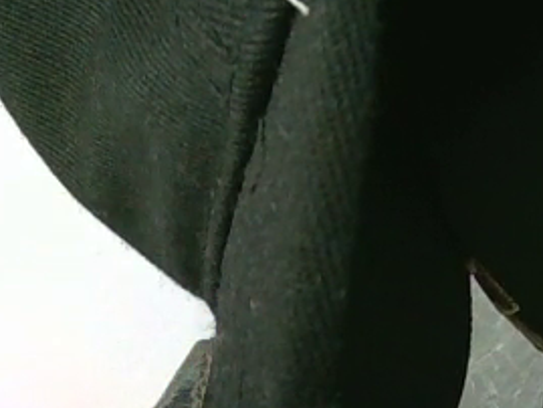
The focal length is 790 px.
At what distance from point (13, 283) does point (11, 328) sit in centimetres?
4.2

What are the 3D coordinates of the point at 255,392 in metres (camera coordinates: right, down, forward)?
(-0.002, 0.021, 0.084)

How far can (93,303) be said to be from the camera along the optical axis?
624 millimetres

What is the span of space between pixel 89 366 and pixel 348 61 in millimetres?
610

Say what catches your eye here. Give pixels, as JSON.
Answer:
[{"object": "black hat", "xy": [107, 15]}]

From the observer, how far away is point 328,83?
79mm

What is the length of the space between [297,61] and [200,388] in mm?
51

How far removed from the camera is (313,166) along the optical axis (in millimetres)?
80

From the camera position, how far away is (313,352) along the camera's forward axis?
81mm

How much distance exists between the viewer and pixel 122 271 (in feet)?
2.003

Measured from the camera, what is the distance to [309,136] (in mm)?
80

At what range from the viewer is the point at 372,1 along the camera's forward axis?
7.9 cm

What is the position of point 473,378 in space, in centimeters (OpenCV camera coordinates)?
(11.5, 10.0, 44.4)

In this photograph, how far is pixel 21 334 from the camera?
0.636m
